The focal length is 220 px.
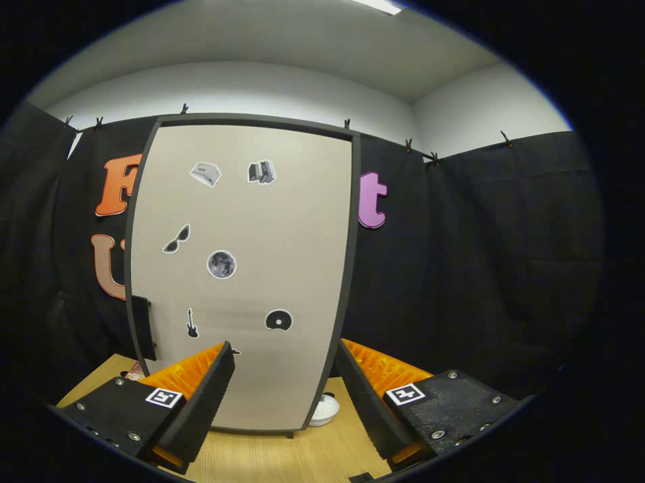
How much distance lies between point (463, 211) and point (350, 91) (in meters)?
1.474

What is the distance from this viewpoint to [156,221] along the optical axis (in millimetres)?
230

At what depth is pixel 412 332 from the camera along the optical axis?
3.629ft

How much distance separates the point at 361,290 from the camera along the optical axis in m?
0.959

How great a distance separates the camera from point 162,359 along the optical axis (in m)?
0.223

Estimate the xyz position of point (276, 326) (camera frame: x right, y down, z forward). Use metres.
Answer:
(-0.061, 0.137, 0.276)

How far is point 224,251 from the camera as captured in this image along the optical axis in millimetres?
258

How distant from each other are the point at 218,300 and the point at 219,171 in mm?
205

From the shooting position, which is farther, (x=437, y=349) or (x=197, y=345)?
(x=437, y=349)

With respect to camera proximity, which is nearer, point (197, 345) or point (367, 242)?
point (197, 345)

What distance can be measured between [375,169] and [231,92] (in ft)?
3.682

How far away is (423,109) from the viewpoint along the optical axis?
179.3 centimetres

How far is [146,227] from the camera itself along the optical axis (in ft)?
0.737

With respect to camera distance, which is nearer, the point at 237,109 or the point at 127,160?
the point at 127,160

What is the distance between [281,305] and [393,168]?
3.510ft

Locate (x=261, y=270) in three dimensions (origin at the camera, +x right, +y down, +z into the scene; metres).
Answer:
(-0.080, 0.043, 0.272)

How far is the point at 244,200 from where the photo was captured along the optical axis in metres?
0.265
